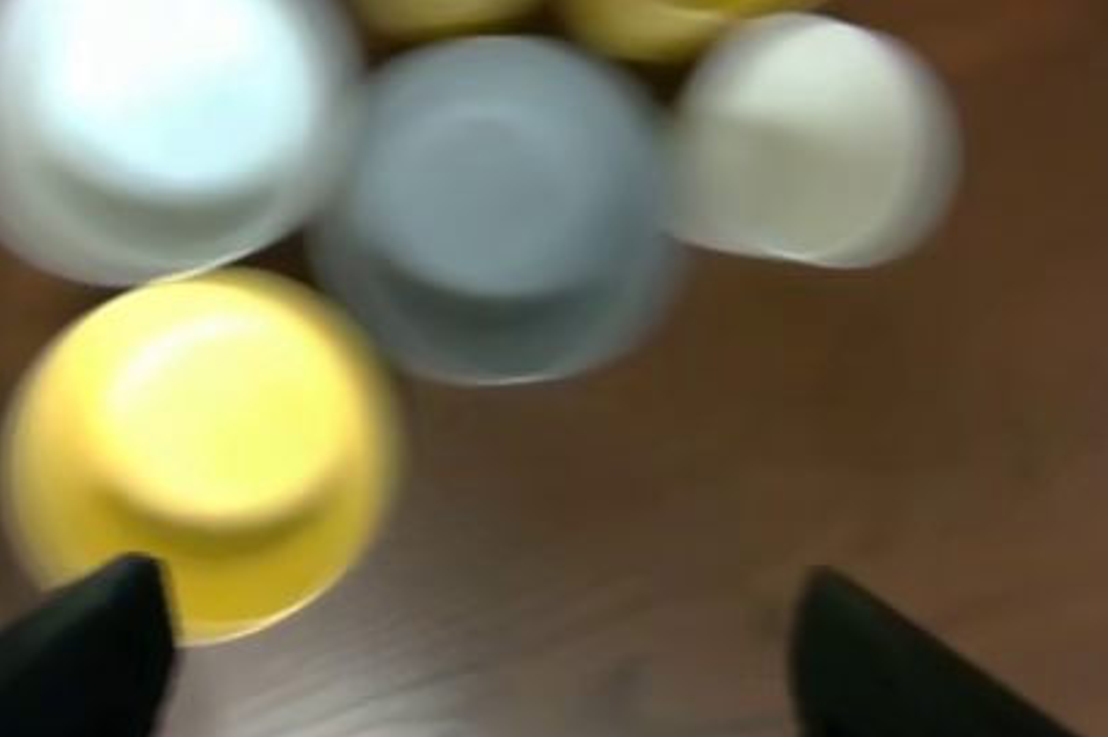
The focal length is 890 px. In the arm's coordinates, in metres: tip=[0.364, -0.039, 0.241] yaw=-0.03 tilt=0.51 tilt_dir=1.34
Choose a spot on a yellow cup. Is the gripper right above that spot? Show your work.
Yellow cup: pixel (200, 432)
Going straight down, the gripper lands at: (402, 442)
Error right in the image ≈ -0.076 m
Error up in the image ≈ 0.004 m
Image right, in the arm's axes = (cos(yaw), sin(yaw)) = (cos(-0.03), sin(-0.03)) = (1.000, -0.030)
Image up, in the arm's axes = (-sin(yaw), cos(yaw)) = (0.030, 1.000)
Move = error right × image right + error up × image up = -0.076 × (1.000, -0.030) + 0.004 × (0.030, 1.000) = (-0.076, 0.006) m
New position = tip + move = (0.364, -0.039) + (-0.076, 0.006) = (0.288, -0.033) m
Distance to move = √((-0.076)² + 0.006²) = 0.076 m
Lined up (within 0.02 m)? 0.076 ≥ 0.02, so no
